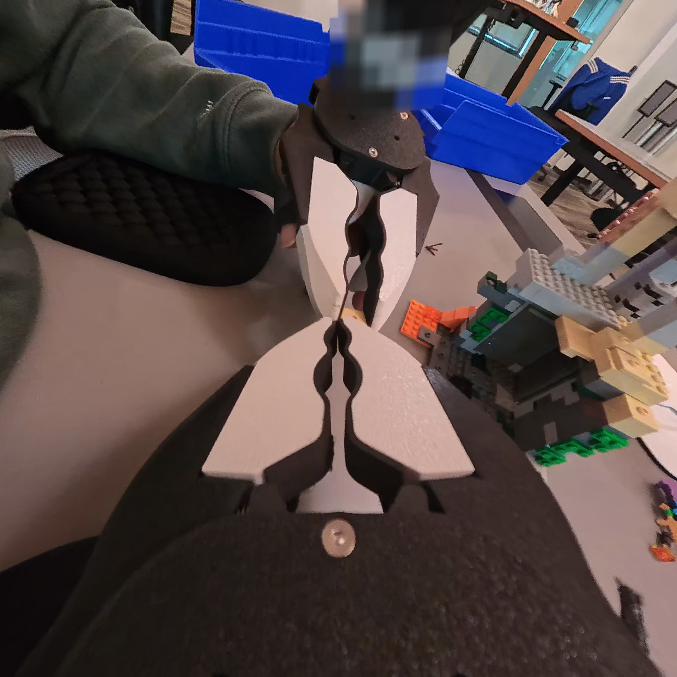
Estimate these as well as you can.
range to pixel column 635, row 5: 130.3 in.
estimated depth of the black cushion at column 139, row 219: 8.5 in.
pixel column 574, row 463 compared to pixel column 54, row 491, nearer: Pixel column 54, row 491.
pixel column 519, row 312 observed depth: 8.7 in.
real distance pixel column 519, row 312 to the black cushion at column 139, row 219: 11.9 in.
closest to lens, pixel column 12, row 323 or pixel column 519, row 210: Pixel column 12, row 323.
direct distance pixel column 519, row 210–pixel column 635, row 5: 217.1 in.
